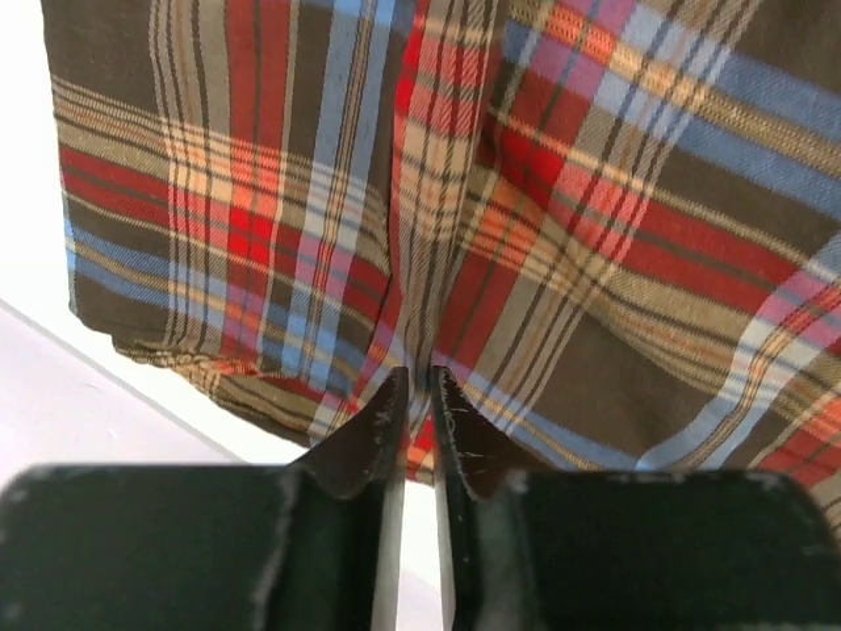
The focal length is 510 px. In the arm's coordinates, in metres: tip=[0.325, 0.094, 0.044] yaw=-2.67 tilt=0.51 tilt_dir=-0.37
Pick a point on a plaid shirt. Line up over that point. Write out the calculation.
Plaid shirt: pixel (570, 203)
Going straight down, the gripper lands at: (426, 360)
Error right in the picture ≈ 0.035 m
Error up in the picture ≈ 0.048 m
Picture right, in the arm's axes = (cos(yaw), sin(yaw)) = (cos(-2.67), sin(-2.67)) = (-0.891, -0.454)
Picture up, in the arm's axes = (-sin(yaw), cos(yaw)) = (0.454, -0.891)
Move = error right · picture right + error up · picture up = 0.035 · (-0.891, -0.454) + 0.048 · (0.454, -0.891) = (-0.009, -0.059) m
New position = tip + move = (0.325, 0.094) + (-0.009, -0.059) = (0.316, 0.035) m
Length of the move = √((-0.009)² + (-0.059)²) = 0.060 m
Lined up before the move (within 0.02 m)? 0.060 ≥ 0.02, so no
